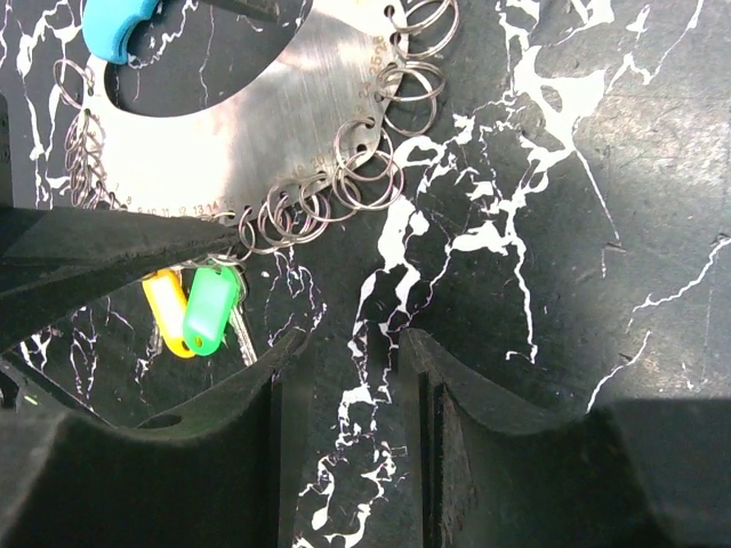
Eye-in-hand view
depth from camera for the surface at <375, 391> about 18.8 cm
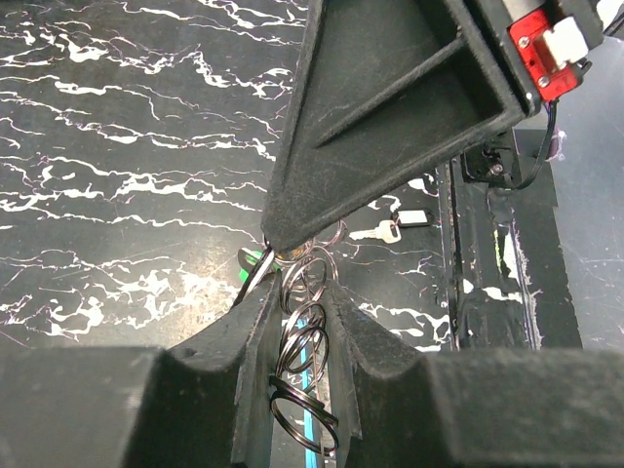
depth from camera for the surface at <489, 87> about 9.4 cm
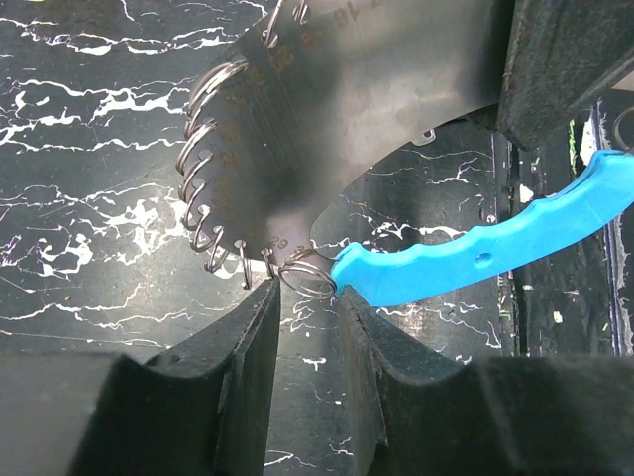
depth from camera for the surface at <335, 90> about 10.1 cm
